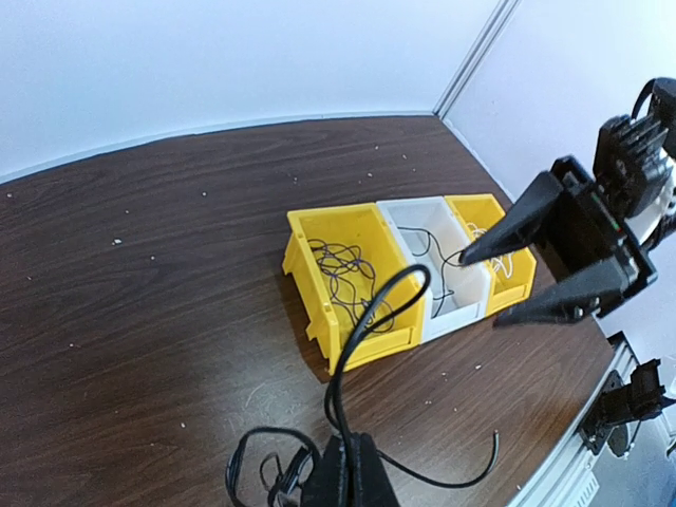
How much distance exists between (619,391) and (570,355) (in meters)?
0.12

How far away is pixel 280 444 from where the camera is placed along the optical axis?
0.33 metres

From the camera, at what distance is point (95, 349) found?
12.10 inches

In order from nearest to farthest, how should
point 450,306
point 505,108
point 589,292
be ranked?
point 589,292, point 450,306, point 505,108

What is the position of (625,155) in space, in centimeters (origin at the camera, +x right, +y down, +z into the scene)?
(11.3, -4.4, 10.9)

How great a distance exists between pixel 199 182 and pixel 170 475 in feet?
1.25

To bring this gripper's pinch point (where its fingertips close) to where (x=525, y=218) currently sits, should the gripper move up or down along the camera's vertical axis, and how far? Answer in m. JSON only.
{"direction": "up", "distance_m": 0.079}

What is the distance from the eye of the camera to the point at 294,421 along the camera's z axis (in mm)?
346

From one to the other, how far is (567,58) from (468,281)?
546 mm

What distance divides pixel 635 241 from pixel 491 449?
1.156 ft

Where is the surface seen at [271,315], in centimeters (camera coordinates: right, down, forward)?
(-8.7, 5.9, 40.4)

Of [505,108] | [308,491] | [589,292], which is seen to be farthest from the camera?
[505,108]

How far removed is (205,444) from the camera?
0.30 metres

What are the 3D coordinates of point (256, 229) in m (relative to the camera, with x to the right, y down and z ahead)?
(-0.121, -0.046, 0.461)

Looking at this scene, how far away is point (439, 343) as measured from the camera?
18.11 inches

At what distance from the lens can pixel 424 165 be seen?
0.68 m

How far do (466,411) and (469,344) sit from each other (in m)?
0.10

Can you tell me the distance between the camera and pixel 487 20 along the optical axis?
0.64 m

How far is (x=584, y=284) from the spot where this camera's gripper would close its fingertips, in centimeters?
14.4

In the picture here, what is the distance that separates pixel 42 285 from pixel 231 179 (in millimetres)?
302

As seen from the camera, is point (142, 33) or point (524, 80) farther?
point (524, 80)

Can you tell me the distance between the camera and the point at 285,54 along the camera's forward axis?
1.692 feet

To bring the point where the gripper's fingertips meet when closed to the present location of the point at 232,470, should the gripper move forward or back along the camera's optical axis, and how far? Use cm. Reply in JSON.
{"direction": "forward", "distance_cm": 20.4}

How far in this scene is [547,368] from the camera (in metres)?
0.50

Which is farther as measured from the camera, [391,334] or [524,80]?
[524,80]

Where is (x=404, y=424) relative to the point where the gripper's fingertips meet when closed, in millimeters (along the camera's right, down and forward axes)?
(65, 133, 290)

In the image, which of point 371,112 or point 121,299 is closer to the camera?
point 121,299
